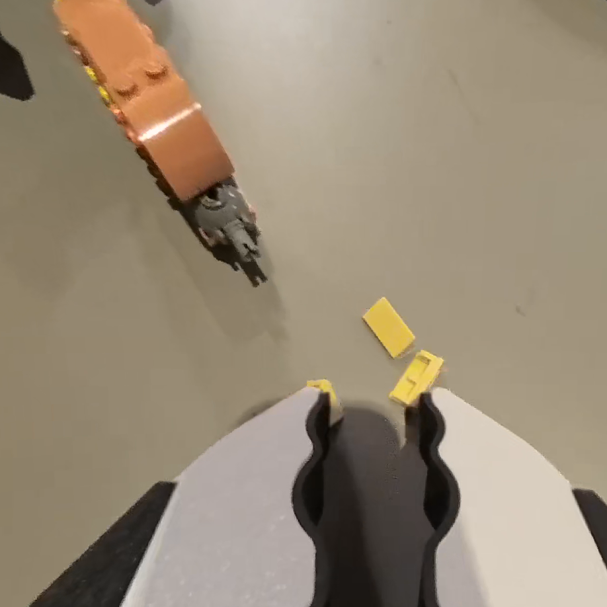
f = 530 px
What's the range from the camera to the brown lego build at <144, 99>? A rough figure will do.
Roughly 6 inches.
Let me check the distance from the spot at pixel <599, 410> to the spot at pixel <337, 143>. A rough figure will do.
Roughly 5 inches.
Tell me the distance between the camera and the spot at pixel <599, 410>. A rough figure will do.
Roughly 5 inches.
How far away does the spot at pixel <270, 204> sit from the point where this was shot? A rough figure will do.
Roughly 7 inches.
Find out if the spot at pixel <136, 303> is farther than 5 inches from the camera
Yes.
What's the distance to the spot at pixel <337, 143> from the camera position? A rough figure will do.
Roughly 7 inches.
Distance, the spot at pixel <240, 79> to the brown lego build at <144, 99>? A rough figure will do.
Roughly 3 inches.
